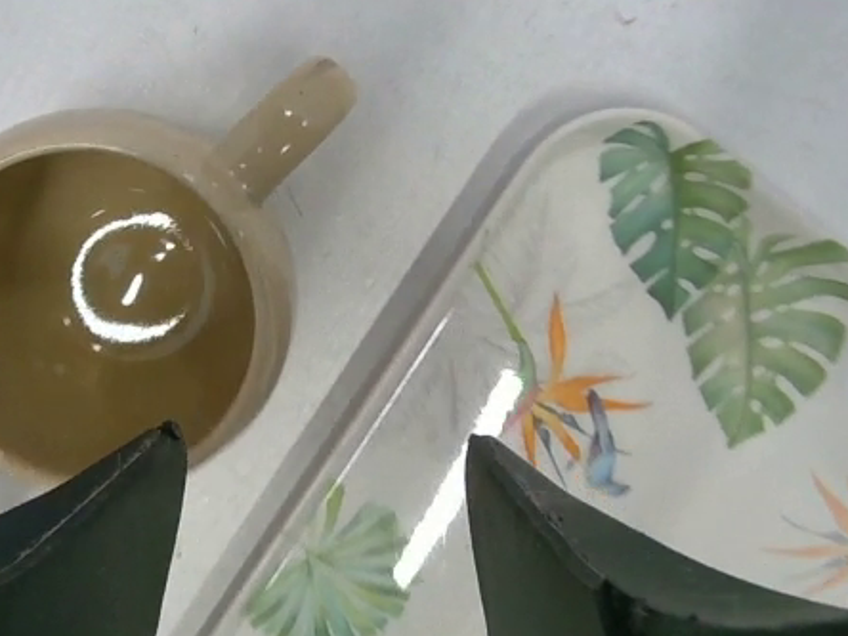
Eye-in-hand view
The off-center distance of the mug from the gripper centerline is 80 millimetres to the left.
Counting only the direction the gripper points, the mug is ahead of the jaw tips by 98 millimetres.
Measured left/right from the fingertips, the leaf-patterned tray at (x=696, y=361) sits 138 millimetres to the right.
The distance between the lens and the leaf-patterned tray is 288 millimetres.
